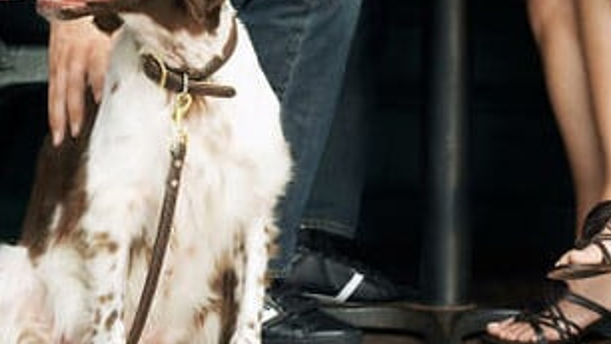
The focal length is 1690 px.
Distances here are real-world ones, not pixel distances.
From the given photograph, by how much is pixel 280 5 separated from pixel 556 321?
0.88 m

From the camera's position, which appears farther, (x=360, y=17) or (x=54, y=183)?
(x=360, y=17)

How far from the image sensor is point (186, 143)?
9.19 ft

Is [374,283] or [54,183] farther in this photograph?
[374,283]

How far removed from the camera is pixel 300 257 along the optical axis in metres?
3.78

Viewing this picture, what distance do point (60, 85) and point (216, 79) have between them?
333mm

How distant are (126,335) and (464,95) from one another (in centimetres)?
95

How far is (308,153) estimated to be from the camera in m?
3.43

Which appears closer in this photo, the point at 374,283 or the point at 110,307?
the point at 110,307

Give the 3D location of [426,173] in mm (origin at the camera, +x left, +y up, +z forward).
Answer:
(-251, -2, 3507)

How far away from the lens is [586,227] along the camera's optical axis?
11.3ft

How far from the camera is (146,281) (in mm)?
2821

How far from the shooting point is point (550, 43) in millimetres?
3597

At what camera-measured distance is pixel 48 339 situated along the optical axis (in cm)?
299

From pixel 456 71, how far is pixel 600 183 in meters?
0.42

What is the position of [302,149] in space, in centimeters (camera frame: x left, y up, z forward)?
(1, 5, 342)

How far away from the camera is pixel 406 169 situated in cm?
462

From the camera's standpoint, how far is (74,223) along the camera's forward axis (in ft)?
9.42

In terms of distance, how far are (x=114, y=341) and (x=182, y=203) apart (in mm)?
260

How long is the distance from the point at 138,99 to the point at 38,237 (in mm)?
359

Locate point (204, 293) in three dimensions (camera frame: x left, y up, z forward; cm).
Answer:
(18, -21, 299)
